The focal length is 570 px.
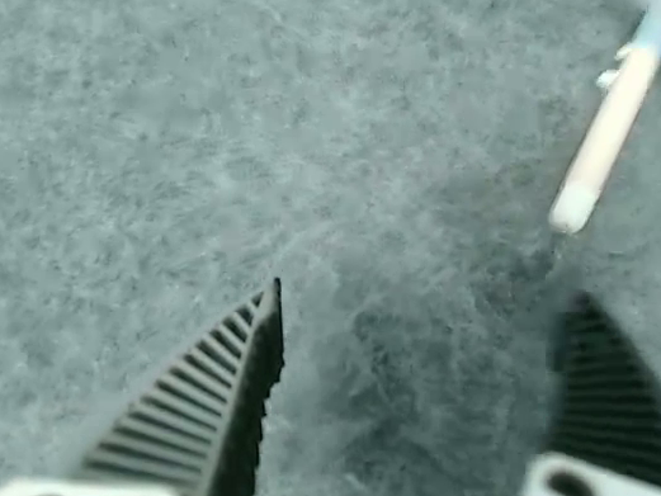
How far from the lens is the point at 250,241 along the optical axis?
0.615 ft

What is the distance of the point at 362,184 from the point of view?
0.633 ft

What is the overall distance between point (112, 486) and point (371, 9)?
0.637 ft

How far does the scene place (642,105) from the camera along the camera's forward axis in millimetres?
199

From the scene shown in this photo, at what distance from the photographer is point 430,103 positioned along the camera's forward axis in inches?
7.99

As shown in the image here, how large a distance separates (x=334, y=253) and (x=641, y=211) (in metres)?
0.102

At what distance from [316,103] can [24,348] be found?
0.124m

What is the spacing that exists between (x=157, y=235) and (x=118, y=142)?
1.57 inches

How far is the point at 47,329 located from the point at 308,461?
9.0 cm

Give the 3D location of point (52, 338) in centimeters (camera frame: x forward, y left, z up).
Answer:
(17.9, 8.5, -2.8)

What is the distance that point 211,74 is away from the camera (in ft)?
0.693

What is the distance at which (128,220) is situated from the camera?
0.192 meters

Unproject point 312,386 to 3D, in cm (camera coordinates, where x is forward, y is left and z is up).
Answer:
(17.3, 0.5, -4.1)

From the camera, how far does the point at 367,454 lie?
166mm

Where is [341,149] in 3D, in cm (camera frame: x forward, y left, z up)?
(19.8, -0.4, 3.4)

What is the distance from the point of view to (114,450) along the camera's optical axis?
0.284ft

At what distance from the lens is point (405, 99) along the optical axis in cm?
20.4

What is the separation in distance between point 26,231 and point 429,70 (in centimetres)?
15.0
